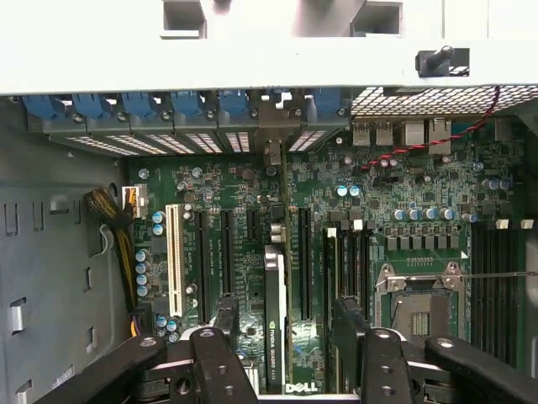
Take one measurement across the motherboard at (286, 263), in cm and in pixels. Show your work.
Real size ≈ 31.3 cm
Edges: (136, 276), (521, 243)
Size in the image = √((521 − 136)² + (276 − 243)²) = 386 px
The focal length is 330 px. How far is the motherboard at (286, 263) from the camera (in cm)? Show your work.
Distance = focal length × real size / size in the image = 330 × 31.3 / 386 = 26.8 cm
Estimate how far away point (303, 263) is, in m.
0.26
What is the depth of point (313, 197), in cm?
26.6
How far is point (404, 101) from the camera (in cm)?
19.3
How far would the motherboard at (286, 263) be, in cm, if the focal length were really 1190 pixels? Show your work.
Distance = focal length × real size / size in the image = 1190 × 31.3 / 386 = 96.5 cm
